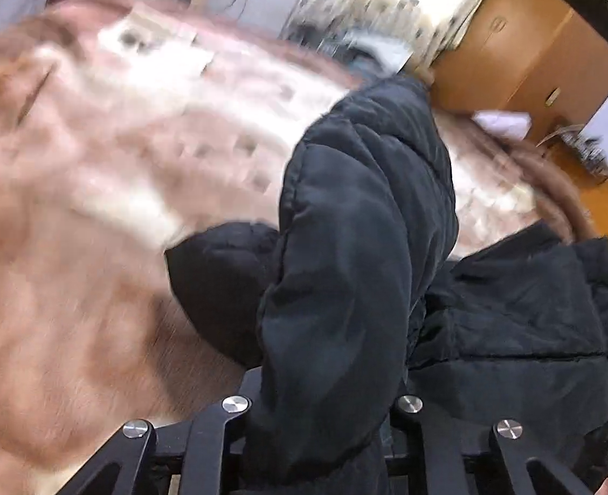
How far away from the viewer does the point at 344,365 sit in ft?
0.243

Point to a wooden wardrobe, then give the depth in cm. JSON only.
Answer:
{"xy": [544, 17], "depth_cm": 86.3}

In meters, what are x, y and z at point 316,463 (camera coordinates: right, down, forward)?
(0.002, 0.049, 0.064)

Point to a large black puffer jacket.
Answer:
(360,222)

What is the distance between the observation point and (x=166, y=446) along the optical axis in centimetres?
6.4

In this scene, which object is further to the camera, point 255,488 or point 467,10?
point 467,10

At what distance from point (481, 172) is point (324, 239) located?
34.81 inches

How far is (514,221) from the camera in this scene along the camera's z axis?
680 mm

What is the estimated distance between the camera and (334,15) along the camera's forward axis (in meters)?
1.386

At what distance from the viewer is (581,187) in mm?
1048

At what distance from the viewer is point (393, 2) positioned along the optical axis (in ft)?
4.541

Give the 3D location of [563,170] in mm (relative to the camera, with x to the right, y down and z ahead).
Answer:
(1177, -363, 1144)

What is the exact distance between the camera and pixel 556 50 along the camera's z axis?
2.816ft

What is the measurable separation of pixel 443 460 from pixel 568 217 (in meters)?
1.044

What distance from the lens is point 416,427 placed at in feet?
0.219

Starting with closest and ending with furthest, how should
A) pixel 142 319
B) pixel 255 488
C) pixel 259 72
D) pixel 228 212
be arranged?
pixel 255 488 → pixel 142 319 → pixel 228 212 → pixel 259 72

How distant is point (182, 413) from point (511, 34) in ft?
5.608

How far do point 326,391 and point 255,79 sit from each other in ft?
1.909

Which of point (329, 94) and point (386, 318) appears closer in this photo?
point (386, 318)
